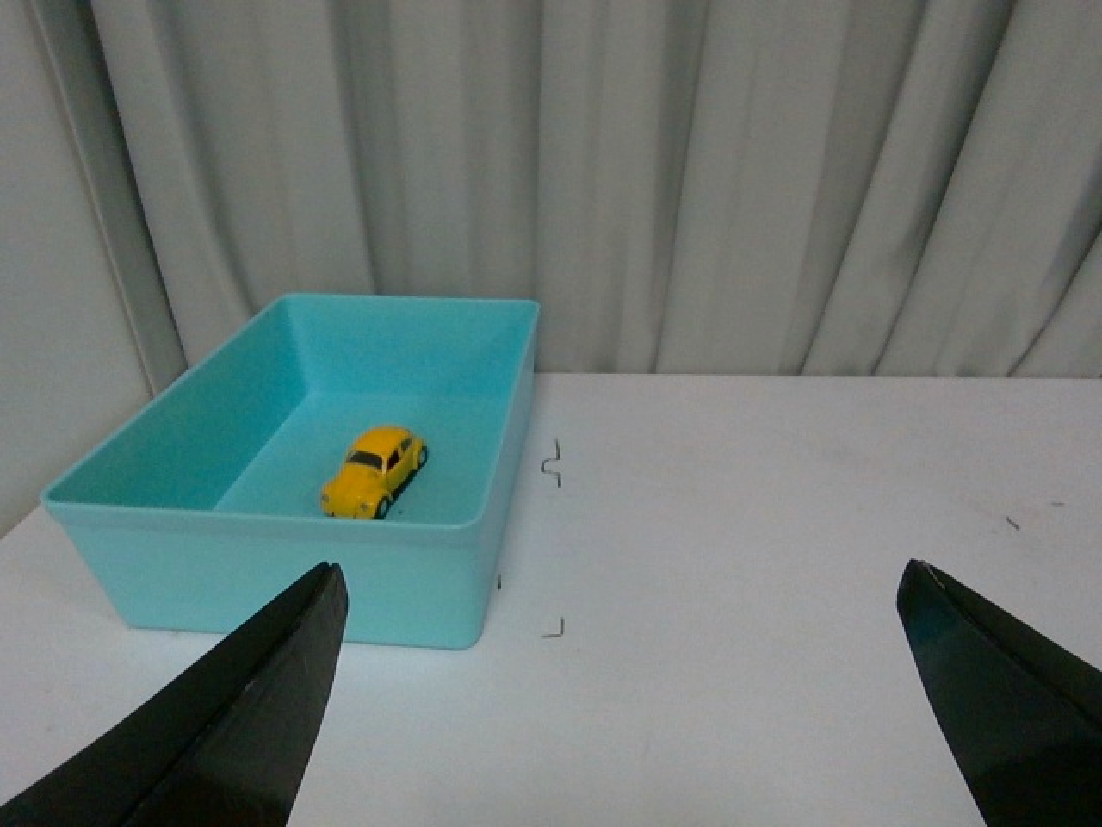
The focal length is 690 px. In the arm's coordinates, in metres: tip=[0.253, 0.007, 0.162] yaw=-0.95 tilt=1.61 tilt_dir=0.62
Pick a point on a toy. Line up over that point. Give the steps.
Toy: pixel (374, 474)
Spot straight below the gripper: below the picture
Offset right in the picture ≈ -0.125 m
Offset up in the picture ≈ 0.319 m
Picture right, in the arm's axes = (cos(yaw), sin(yaw)) = (cos(-0.95), sin(-0.95)) = (0.582, -0.813)
Picture up, in the arm's axes = (-sin(yaw), cos(yaw)) = (0.813, 0.582)
Move = offset right * picture right + offset up * picture up = -0.125 * (0.582, -0.813) + 0.319 * (0.813, 0.582) = (0.187, 0.287) m
Goal = tip + move = (0.253, 0.007) + (0.187, 0.287) = (0.440, 0.294) m
Length of the move = sqrt(0.187^2 + 0.287^2) = 0.343 m
Lined up before moving (within 0.02 m)? 0.343 >= 0.02, so no
